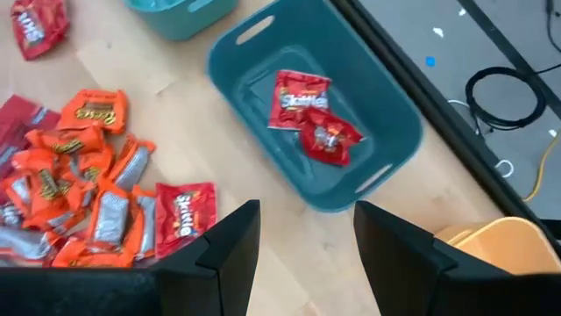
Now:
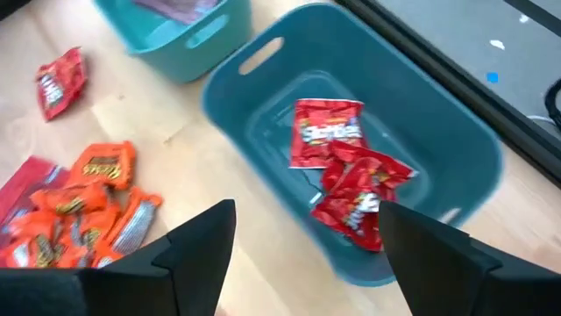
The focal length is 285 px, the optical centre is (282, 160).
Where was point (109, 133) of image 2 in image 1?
[97, 80]
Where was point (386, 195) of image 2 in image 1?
[341, 153]
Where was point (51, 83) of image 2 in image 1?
[30, 22]
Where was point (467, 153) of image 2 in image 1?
[402, 126]
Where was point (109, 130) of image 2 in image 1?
[96, 76]
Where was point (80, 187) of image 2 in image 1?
[76, 130]
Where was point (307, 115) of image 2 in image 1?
[286, 84]
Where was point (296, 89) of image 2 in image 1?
[278, 61]
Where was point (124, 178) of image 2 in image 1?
[120, 124]
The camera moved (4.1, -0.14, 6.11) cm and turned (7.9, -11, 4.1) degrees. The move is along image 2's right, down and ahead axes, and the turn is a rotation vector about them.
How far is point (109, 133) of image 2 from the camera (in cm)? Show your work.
In image 1: (97, 80)
Lens distortion: small
With the camera's turn undone = (97, 80) rotated by (-7.9, 11, -4.1) degrees = (167, 137)
Shift in x = 167 - 109 = 58 px
Pixels from centre = 167 - 282 = -115 px
Depth = (focal length · move right - pixels from centre · move ahead) / shift = (285 · 4.1 - (-115) · 6.11) / 58 = (1168.5 - (-702.65)) / 58 = 1871.15 / 58 = 32.3 cm
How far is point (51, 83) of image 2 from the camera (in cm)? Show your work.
In image 1: (30, 22)
Lens distortion: small
With the camera's turn undone = (30, 22) rotated by (-7.9, 11, -4.1) degrees = (117, 95)
Shift in x = 117 - 51 = 66 px
Pixels from centre = 117 - 282 = -165 px
Depth = (focal length · move right - pixels from centre · move ahead) / shift = (285 · 4.1 - (-165) · 6.11) / 66 = (1168.5 - (-1008.15)) / 66 = 2176.65 / 66 = 33.0 cm
